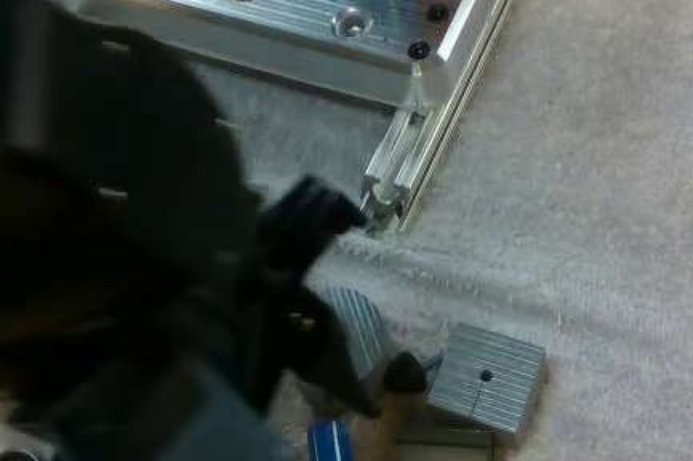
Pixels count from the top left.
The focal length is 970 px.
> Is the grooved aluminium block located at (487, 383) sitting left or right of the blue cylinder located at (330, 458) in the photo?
right
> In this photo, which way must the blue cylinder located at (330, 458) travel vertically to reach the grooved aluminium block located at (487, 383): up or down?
up
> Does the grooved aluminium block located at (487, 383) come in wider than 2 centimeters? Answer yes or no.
yes
